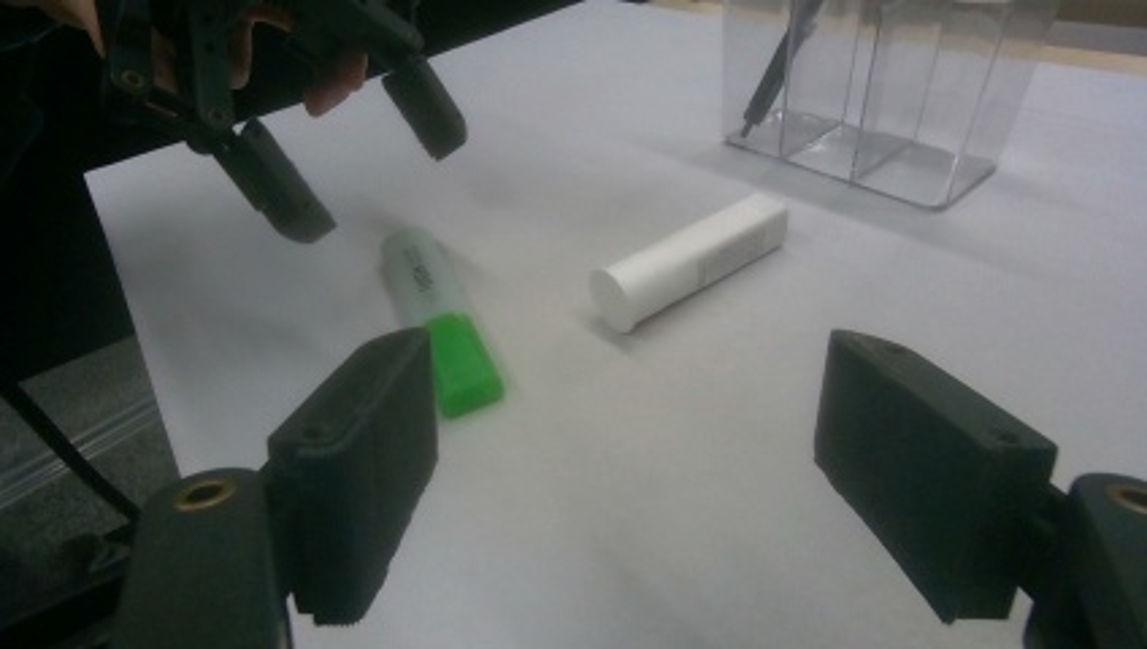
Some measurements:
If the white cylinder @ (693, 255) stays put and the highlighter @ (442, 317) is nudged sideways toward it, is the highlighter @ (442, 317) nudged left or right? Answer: Right
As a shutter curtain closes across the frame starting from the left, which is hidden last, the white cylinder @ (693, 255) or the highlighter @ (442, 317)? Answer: The white cylinder
